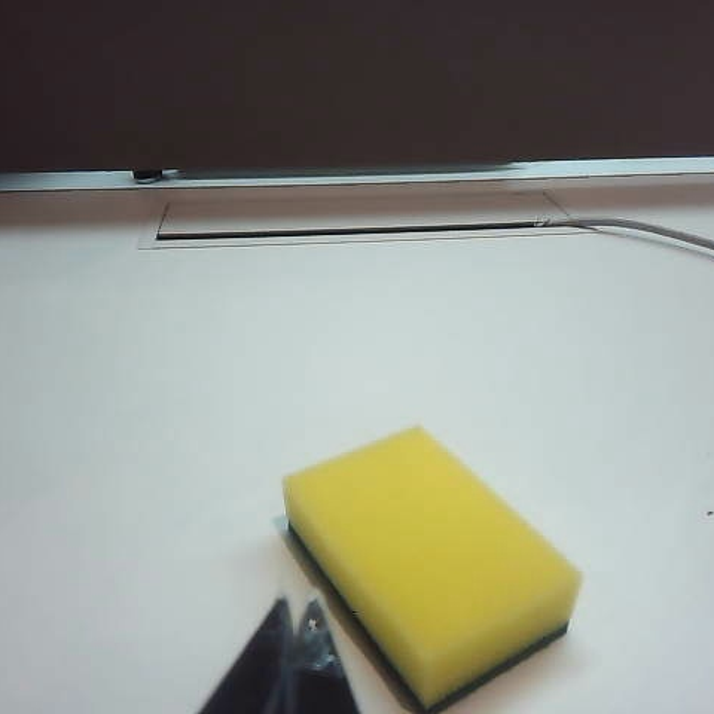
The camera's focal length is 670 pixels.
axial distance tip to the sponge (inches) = 4
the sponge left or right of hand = right
